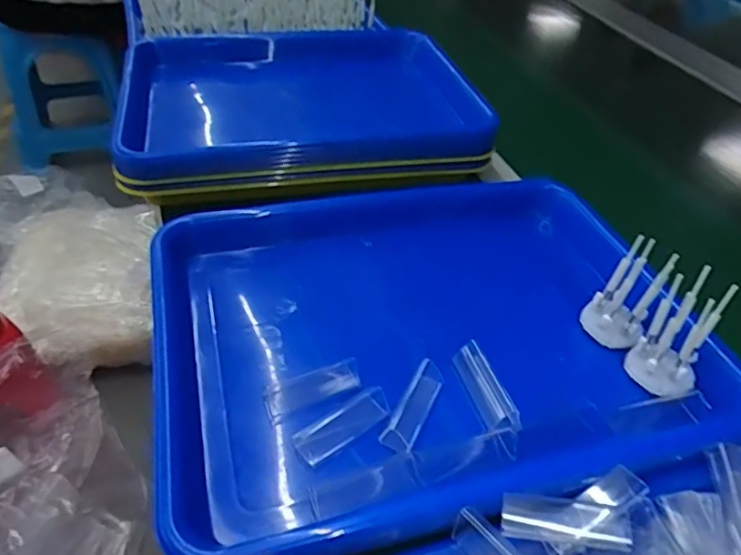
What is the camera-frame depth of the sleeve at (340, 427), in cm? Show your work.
Opposite edges: (298, 454), (385, 398)
Real size parallel to the image plane ≈ 5.6 cm
Size in pixels = √((385 − 298)² + (454 − 398)²) = 103 px
Focal length ≈ 570 px
Depth = focal length × real size / size in pixels = 570 × 5.6 / 103 = 31.0 cm
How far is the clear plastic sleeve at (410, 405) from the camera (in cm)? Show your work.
Opposite edges: (435, 365), (389, 448)
Real size parallel to the image plane ≈ 5.4 cm
Size in pixels = √((435 − 389)² + (448 − 365)²) = 95 px
Depth = focal length × real size / size in pixels = 570 × 5.4 / 95 = 32.4 cm
